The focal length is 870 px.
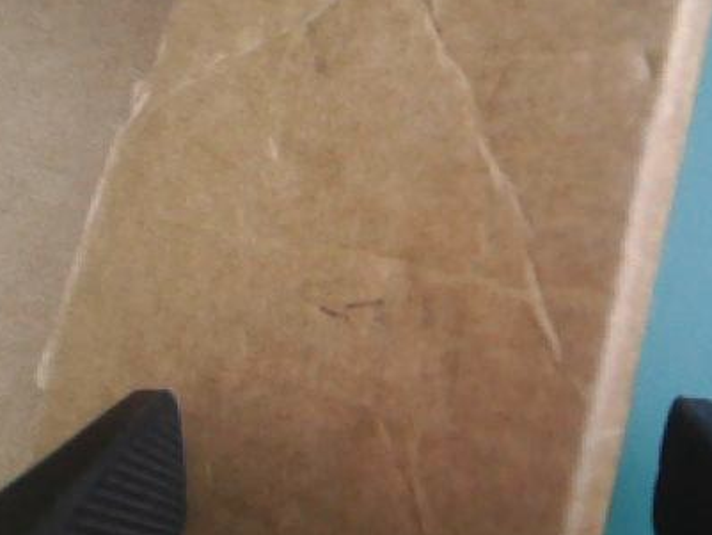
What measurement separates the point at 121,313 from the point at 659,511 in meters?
0.089

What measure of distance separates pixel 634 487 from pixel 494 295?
0.345ft

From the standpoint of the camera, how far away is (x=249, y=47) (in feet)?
0.473

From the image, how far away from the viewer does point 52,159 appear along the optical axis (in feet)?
0.739

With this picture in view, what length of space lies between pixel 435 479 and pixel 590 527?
0.063 ft

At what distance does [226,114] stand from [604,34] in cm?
6.5

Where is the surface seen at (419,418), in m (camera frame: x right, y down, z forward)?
(0.008, 0.018, 0.108)

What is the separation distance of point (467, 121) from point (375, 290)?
0.084 ft

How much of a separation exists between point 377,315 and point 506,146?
28 millimetres

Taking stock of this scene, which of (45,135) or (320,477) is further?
(45,135)

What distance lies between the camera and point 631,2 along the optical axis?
103 mm

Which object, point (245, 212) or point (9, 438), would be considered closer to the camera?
point (245, 212)

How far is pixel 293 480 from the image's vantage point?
118mm

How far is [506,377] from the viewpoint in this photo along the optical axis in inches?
4.01

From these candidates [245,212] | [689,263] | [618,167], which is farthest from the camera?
[689,263]

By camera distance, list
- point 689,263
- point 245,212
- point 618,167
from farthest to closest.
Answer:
point 689,263 → point 245,212 → point 618,167

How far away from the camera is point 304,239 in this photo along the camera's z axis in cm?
12.7

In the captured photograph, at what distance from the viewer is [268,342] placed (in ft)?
0.415

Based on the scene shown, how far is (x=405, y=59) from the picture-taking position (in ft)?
0.402

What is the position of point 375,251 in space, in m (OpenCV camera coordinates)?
(0.003, -0.002, 0.118)

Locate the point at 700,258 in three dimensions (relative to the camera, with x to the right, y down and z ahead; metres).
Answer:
(0.078, -0.002, 0.195)

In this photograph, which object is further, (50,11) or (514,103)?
(50,11)

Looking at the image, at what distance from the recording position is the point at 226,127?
0.471ft
